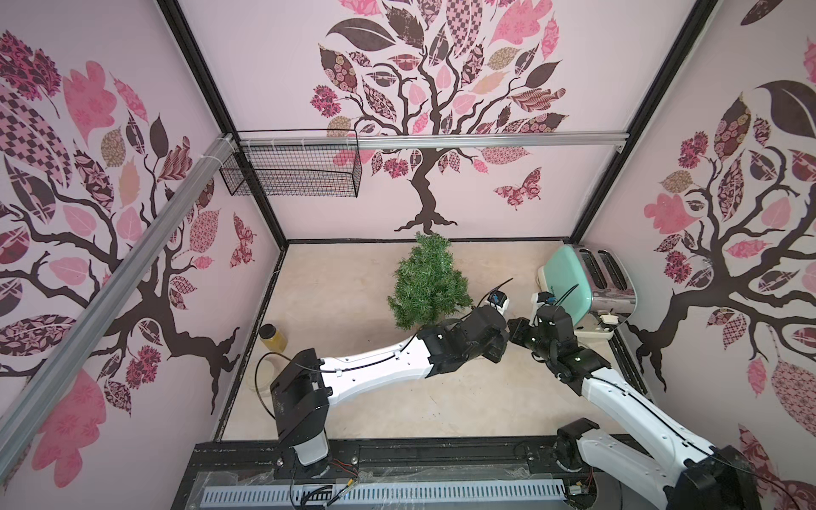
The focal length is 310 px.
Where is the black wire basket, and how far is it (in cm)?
(340, 173), 83.9 cm
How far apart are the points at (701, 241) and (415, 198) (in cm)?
81.7
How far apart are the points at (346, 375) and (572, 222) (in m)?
1.140
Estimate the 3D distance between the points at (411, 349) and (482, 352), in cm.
17.9
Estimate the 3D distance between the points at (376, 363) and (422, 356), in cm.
8.0
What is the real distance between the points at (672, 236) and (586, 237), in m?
0.421
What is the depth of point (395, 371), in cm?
48.9
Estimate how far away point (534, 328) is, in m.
0.736
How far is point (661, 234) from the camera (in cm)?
85.1
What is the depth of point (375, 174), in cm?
106.5
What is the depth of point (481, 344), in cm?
57.0
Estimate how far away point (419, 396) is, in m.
0.857
